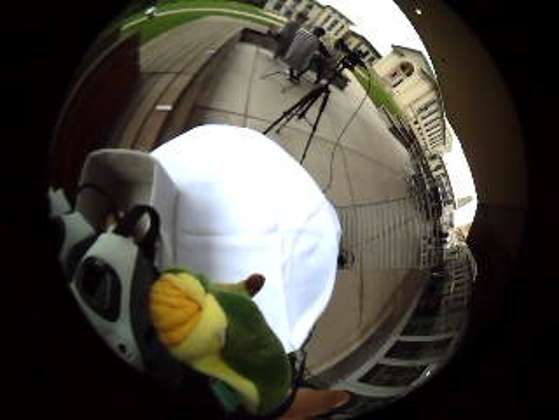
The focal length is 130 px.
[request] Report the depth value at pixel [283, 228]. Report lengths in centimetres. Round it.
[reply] 41
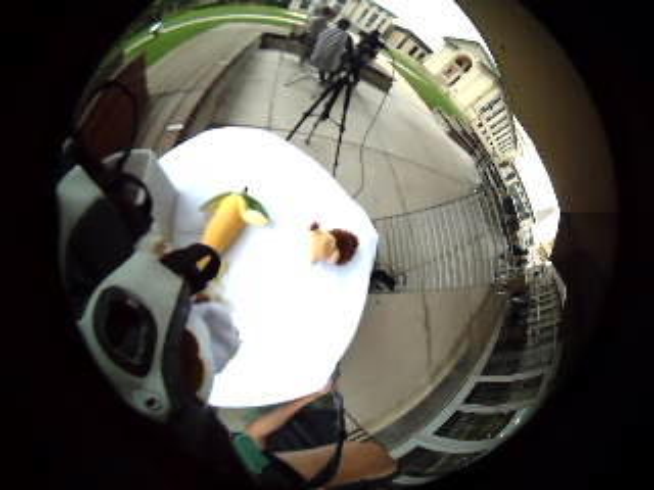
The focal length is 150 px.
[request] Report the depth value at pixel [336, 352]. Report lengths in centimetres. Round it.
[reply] 34
